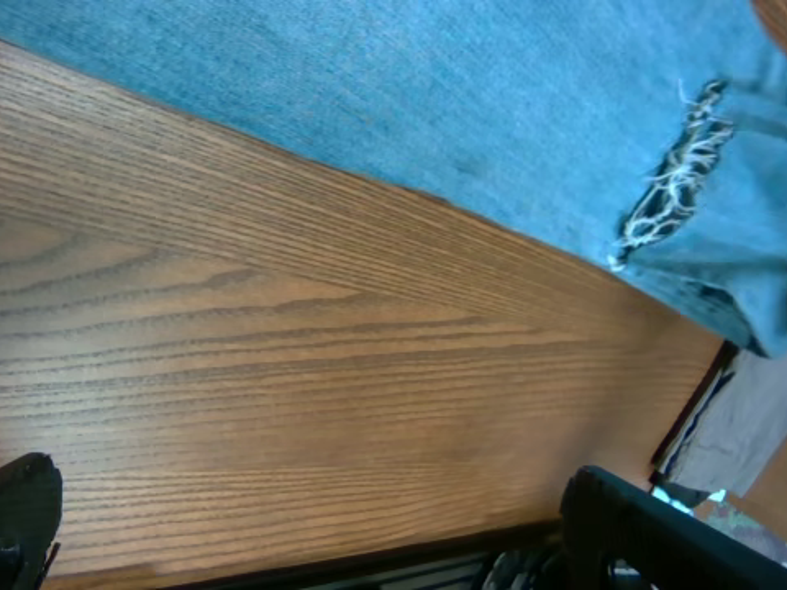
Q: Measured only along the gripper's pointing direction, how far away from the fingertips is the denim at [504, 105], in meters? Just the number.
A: 0.240
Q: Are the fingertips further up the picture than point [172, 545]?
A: yes
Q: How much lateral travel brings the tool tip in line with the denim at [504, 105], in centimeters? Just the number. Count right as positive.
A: 10.5
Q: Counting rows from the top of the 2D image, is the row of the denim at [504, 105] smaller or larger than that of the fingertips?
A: smaller
